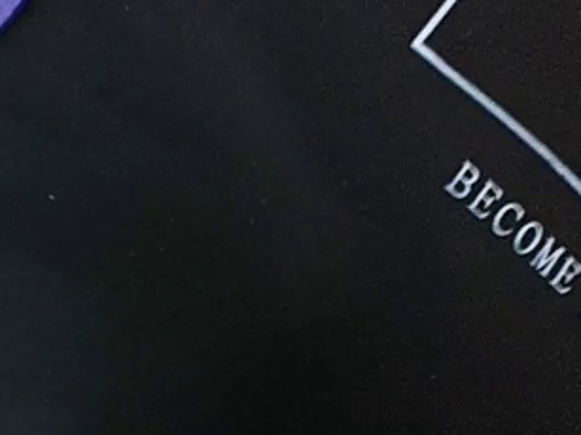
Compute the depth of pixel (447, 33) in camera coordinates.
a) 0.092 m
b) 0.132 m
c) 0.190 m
b) 0.132 m
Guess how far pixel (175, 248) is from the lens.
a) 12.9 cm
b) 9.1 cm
a) 12.9 cm
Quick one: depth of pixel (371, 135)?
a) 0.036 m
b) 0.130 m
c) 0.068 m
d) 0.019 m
b) 0.130 m
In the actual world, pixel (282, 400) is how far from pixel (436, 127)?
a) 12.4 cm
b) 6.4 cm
b) 6.4 cm
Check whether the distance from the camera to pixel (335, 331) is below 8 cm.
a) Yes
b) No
b) No
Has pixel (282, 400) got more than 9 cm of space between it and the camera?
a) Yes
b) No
a) Yes
